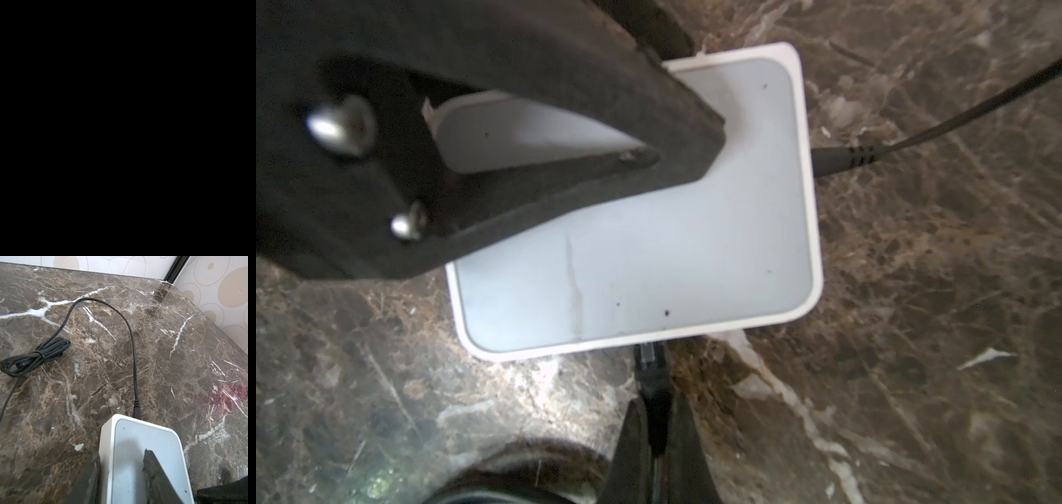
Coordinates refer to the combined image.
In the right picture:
**Is the gap between the camera and the power lead located at <867, 154> smaller than 60 millimeters? True or false?**
false

**How far off is pixel <716, 200> from the power lead located at <867, 154>? Reply in plain English.**
As the crow flies, the power lead located at <867, 154> to pixel <716, 200> is 64 millimeters.

**Tell me the distance between the camera and the bench located at <909, 305>. Reply in plain English.**
The estimated depth of the bench located at <909, 305> from the camera is 97 millimeters.

**Could you estimate how far pixel <571, 452> is from the camera? Reply in plain English.**
The estimated depth of pixel <571, 452> from the camera is 103 millimeters.

**Checking: how far is the switch located at <648, 244> from my camera right now? Reply in plain English.**
Judging by eye, the switch located at <648, 244> is 79 millimeters from the camera.

**So how far is pixel <571, 452> from the plug located at <651, 371>? Reply in plain English.**
The actual distance between pixel <571, 452> and the plug located at <651, 371> is close to 47 millimeters.

**Could you estimate how far pixel <559, 250> is from the camera? Reply in plain English.**
Along the camera's viewing axis, pixel <559, 250> is 80 millimeters out.

**How far from pixel <619, 191> is the switch located at <648, 244>? Reply in plain English.**
The straight-line distance between the switch located at <648, 244> and pixel <619, 191> is 16 millimeters.

